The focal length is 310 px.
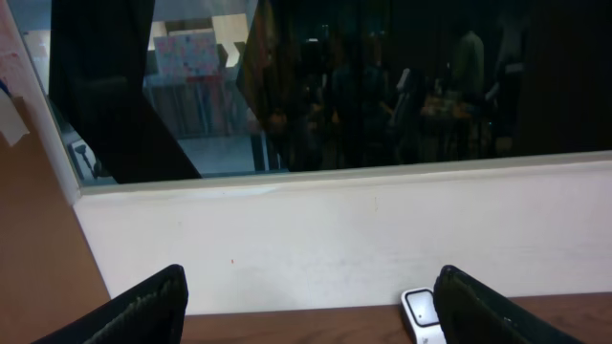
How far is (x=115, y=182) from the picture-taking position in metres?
0.746

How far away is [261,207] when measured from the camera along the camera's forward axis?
72.2 cm

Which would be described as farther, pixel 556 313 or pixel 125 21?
pixel 556 313

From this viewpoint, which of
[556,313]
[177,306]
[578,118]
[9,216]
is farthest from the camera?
[556,313]

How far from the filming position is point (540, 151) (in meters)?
0.723

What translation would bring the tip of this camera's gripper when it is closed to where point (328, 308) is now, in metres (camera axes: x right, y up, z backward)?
(0.055, -0.329, -0.734)

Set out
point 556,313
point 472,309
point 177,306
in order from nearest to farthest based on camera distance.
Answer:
1. point 472,309
2. point 177,306
3. point 556,313

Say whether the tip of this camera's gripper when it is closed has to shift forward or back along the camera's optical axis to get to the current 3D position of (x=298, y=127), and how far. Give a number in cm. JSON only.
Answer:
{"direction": "forward", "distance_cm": 60.1}

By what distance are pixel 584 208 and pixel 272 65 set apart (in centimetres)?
79.7

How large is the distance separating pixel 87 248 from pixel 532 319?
3.055ft

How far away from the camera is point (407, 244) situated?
0.756 metres

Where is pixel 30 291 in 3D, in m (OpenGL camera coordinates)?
(-0.546, -0.233, -0.603)

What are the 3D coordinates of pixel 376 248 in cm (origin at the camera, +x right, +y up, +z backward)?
(16.6, -18.6, -76.0)

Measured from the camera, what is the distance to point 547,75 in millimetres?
656

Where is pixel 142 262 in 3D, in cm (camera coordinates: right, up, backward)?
(-42.5, -22.8, -78.6)

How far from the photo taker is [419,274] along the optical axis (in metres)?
0.790

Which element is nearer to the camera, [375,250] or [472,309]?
[472,309]

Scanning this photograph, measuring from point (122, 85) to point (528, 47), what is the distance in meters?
0.856

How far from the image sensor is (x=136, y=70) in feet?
2.129

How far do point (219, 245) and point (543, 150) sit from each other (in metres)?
0.806

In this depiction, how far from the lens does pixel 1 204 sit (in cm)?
56.7

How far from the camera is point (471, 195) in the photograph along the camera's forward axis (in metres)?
0.713

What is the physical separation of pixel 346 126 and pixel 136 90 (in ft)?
1.521

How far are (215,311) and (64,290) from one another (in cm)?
34.8

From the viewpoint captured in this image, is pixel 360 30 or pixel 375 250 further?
pixel 375 250

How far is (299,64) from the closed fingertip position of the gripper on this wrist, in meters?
0.608

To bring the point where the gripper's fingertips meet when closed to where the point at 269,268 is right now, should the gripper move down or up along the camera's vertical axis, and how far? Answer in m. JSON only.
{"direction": "down", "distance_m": 0.207}
